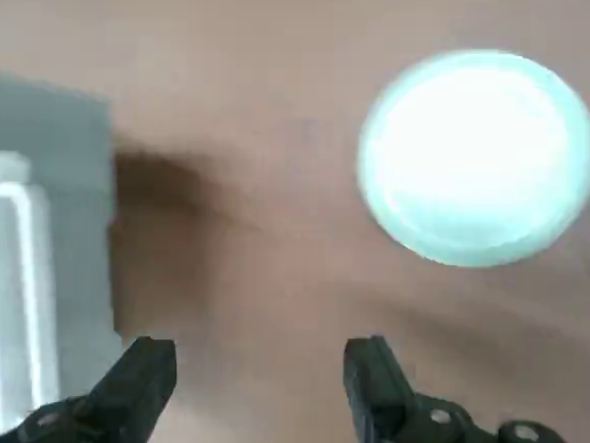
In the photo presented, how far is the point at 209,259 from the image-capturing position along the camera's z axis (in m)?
0.499

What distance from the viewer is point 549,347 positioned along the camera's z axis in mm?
347

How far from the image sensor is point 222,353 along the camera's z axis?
506mm

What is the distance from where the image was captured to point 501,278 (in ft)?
1.172

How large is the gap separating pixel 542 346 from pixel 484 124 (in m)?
0.202

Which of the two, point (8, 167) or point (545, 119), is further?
point (545, 119)

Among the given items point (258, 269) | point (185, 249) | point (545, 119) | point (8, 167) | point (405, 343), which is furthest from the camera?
point (185, 249)

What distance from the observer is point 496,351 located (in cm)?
36.5

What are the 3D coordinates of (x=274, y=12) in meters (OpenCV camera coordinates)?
(-0.022, -0.226, 0.426)

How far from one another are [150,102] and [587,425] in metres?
0.577

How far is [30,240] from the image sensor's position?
0.250 meters

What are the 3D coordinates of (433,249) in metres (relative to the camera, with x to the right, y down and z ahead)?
(0.131, 0.026, 0.377)

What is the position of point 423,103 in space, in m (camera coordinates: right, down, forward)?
(0.120, -0.110, 0.371)

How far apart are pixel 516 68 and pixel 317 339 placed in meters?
0.327

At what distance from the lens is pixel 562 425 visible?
348mm

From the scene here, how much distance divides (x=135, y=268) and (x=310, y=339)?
0.277 metres

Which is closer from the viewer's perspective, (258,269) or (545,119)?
(545,119)

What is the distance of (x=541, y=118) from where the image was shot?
332 mm

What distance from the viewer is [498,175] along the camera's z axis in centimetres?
35.0

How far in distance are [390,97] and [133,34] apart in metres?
0.358

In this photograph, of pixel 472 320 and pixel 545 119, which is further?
pixel 472 320

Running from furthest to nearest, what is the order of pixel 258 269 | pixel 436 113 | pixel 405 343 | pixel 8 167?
pixel 258 269
pixel 405 343
pixel 436 113
pixel 8 167

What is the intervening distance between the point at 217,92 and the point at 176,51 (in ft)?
0.274
